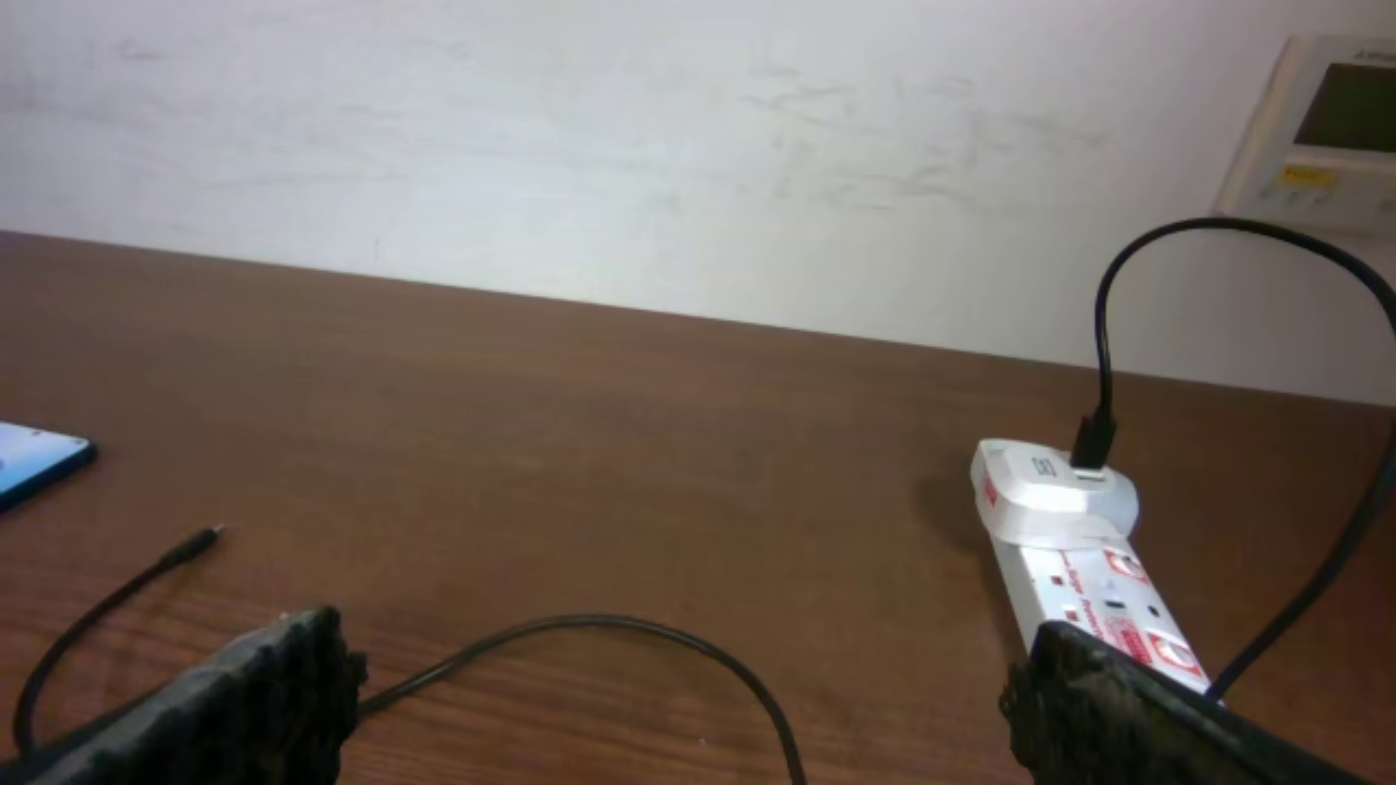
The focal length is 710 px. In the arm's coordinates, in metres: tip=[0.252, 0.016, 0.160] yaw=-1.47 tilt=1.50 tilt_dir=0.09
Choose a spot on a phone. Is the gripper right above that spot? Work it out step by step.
Phone: pixel (40, 454)
Going straight down, the gripper lands: below the image
Error right in the image ~ -0.341 m
Error up in the image ~ 0.247 m
Image right, in the arm's axes = (cos(yaw), sin(yaw)) = (cos(-1.47), sin(-1.47)) = (0.101, -0.995)
Image up, in the arm's axes = (-sin(yaw), cos(yaw)) = (0.995, 0.101)
Move = error right * image right + error up * image up = -0.341 * (0.101, -0.995) + 0.247 * (0.995, 0.101) = (0.211, 0.364) m
Target = tip + move = (0.252, 0.016) + (0.211, 0.364) = (0.463, 0.380) m
Distance to move = sqrt(0.211**2 + 0.364**2) = 0.421 m
Lined up (within 0.02 m)? 0.421 >= 0.02, so no
